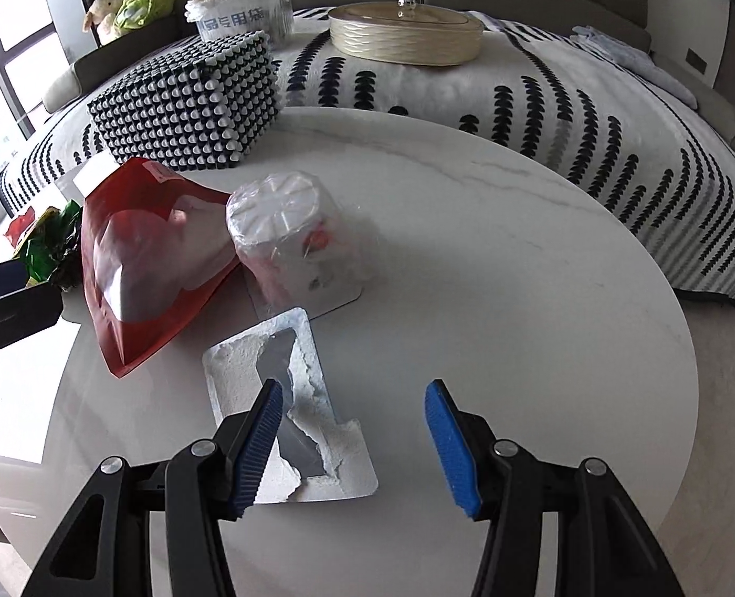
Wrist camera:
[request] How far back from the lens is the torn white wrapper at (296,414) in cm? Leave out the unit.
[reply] 11.9
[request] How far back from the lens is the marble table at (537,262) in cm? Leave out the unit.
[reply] 20.0
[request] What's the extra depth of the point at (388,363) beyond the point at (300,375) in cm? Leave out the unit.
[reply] 4.8
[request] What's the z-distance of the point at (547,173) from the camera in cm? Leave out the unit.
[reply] 25.4
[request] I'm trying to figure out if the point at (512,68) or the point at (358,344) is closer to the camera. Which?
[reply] point at (358,344)
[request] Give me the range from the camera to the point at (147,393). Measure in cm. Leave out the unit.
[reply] 15.5
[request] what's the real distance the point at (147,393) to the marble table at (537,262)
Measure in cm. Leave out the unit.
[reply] 26.6
